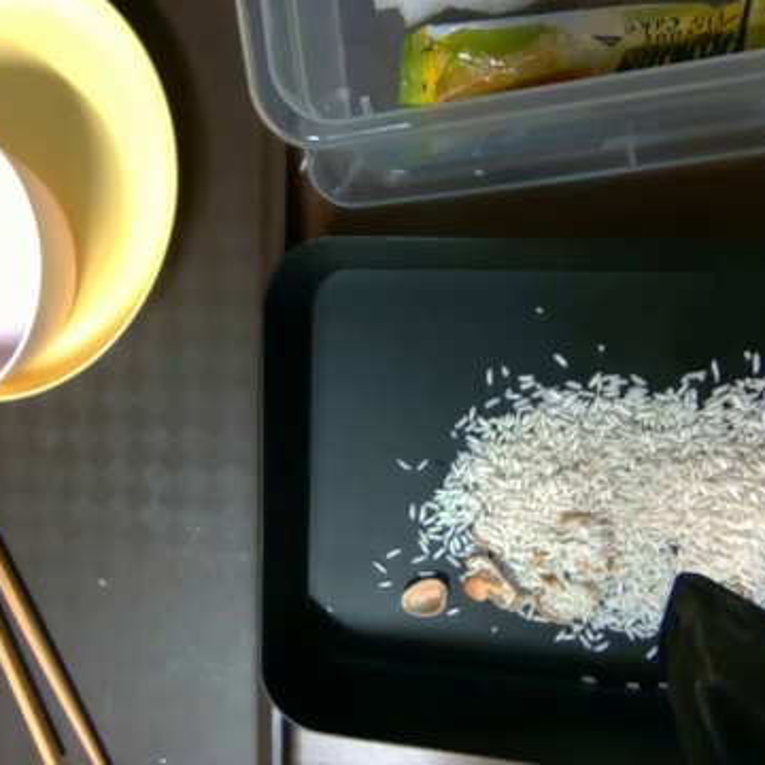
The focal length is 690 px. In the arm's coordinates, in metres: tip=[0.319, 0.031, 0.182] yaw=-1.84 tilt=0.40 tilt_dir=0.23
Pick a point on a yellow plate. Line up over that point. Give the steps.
Yellow plate: pixel (32, 64)
Spot straight below the gripper: (406, 430)
Gap right in the picture ≈ -0.161 m
Gap up in the picture ≈ 0.153 m
Picture right, in the arm's axes = (cos(yaw), sin(yaw)) = (cos(-1.84), sin(-1.84)) = (-0.266, -0.964)
Picture up, in the arm's axes = (-sin(yaw), cos(yaw)) = (0.964, -0.266)
Move = gap right × picture right + gap up × picture up = -0.161 × (-0.266, -0.964) + 0.153 × (0.964, -0.266) = (0.190, 0.115) m
Goal = tip + move = (0.319, 0.031) + (0.190, 0.115) = (0.509, 0.146) m
Distance to move = √(0.190² + 0.115²) = 0.222 m
Lined up already (within 0.02 m)? 0.222 ≥ 0.02, so no
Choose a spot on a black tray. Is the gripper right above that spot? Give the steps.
Black tray: pixel (400, 315)
Spot straight below the gripper: (406, 430)
Gap right in the picture ≈ -0.004 m
Gap up in the picture ≈ 0.047 m
Picture right, in the arm's axes = (cos(yaw), sin(yaw)) = (cos(-1.84), sin(-1.84)) = (-0.266, -0.964)
Picture up, in the arm's axes = (-sin(yaw), cos(yaw)) = (0.964, -0.266)
Move = gap right × picture right + gap up × picture up = -0.004 × (-0.266, -0.964) + 0.047 × (0.964, -0.266) = (0.046, -0.009) m
Goal = tip + move = (0.319, 0.031) + (0.046, -0.009) = (0.365, 0.022) m
Distance to move = √(0.046² + (-0.009)²) = 0.047 m
Lined up (within 0.02 m)? 0.047 ≥ 0.02, so no
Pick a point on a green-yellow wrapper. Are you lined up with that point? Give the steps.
Green-yellow wrapper: pixel (468, 60)
Spot straight below the gripper: (406, 430)
Gap right in the picture ≈ 0.021 m
Gap up in the picture ≈ 0.135 m
Picture right, in the arm's axes = (cos(yaw), sin(yaw)) = (cos(-1.84), sin(-1.84)) = (-0.266, -0.964)
Picture up, in the arm's axes = (-sin(yaw), cos(yaw)) = (0.964, -0.266)
Move = gap right × picture right + gap up × picture up = 0.021 × (-0.266, -0.964) + 0.135 × (0.964, -0.266) = (0.125, -0.056) m
Goal = tip + move = (0.319, 0.031) + (0.125, -0.056) = (0.444, -0.025) m
Distance to move = √(0.125² + (-0.056)²) = 0.137 m
Lined up (within 0.02 m)? 0.137 ≥ 0.02, so no
